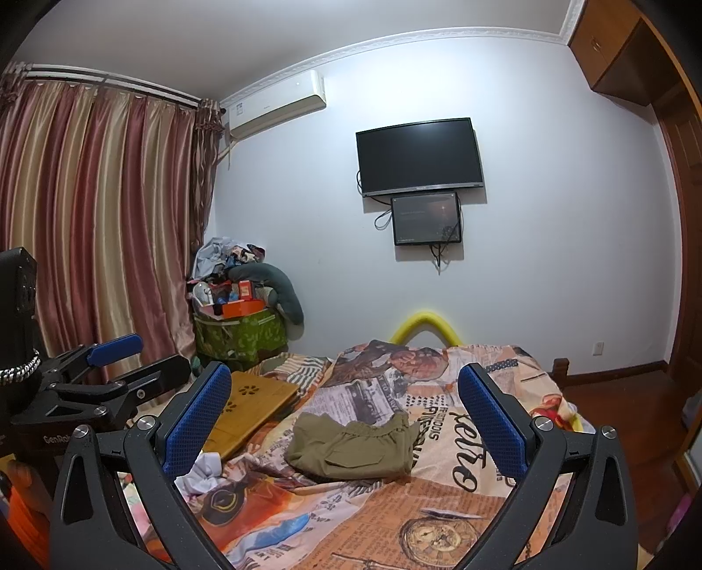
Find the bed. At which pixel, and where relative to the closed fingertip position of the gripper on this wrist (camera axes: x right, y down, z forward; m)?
(439, 504), offset (0.171, 0.343, 0.218)

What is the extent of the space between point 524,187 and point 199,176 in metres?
2.369

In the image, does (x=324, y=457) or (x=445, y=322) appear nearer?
(x=324, y=457)

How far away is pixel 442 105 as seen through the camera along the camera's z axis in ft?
4.372

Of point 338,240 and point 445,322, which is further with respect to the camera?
point 338,240

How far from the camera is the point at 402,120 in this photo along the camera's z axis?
4.767 feet

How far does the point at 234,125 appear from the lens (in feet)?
5.841

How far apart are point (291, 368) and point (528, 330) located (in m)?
1.397

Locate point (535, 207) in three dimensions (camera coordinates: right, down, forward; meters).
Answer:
(1.138, -0.493, 1.246)

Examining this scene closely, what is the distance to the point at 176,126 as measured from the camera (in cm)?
162.7

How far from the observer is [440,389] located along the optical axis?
75.0 cm

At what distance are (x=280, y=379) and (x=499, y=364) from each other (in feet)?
2.735

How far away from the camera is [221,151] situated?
203.6 cm

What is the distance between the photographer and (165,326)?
1.538m

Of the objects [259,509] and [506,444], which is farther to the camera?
[259,509]

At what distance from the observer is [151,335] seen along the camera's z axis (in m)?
1.426

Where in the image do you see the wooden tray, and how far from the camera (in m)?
[249, 408], 0.812 m

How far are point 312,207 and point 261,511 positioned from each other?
1.745 m

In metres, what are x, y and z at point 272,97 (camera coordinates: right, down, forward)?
(-0.532, -1.461, 1.613)
